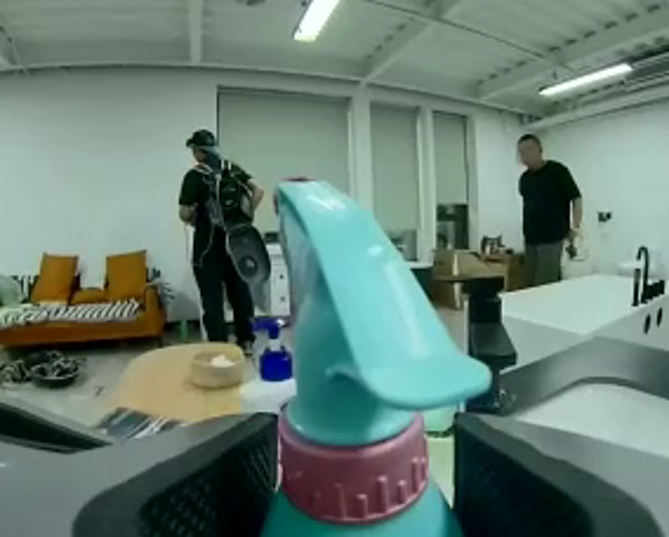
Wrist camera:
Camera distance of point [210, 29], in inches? 109.4
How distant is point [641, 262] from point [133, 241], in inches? 155.9
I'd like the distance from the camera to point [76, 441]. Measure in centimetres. 12.3
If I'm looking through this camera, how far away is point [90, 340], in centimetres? 265.1
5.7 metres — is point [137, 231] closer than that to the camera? Yes.
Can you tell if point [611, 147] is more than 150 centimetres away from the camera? Yes.
